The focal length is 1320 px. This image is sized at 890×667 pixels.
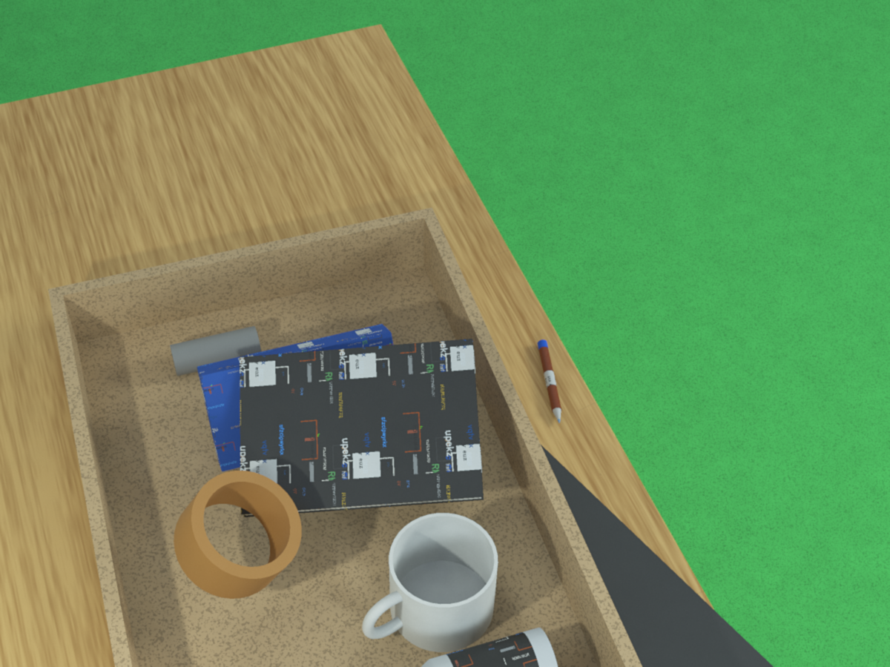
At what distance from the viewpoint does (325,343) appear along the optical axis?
1.247 meters

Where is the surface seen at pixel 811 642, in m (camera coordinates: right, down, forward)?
(0.599, 0.507, 2.165)

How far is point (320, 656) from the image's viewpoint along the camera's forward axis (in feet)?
3.726

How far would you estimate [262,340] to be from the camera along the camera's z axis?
136.8 centimetres

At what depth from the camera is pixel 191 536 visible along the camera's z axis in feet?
3.536

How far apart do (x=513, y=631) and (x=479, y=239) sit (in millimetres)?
485

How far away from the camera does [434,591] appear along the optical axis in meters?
1.175

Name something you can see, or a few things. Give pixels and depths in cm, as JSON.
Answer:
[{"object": "mug", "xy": [438, 576], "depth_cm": 118.5}]

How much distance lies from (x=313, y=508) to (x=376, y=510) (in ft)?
0.286

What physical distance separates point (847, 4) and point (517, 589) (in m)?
2.575

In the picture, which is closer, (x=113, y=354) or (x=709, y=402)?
(x=113, y=354)

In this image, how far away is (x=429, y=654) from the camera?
3.738ft

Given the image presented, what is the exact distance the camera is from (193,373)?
1.338m

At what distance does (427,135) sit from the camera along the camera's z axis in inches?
62.55

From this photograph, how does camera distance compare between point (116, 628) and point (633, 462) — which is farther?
point (633, 462)

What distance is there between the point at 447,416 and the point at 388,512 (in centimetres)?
12.0

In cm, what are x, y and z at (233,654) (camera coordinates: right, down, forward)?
(-18.1, 27.6, 113.6)

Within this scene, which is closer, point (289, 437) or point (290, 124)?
point (289, 437)
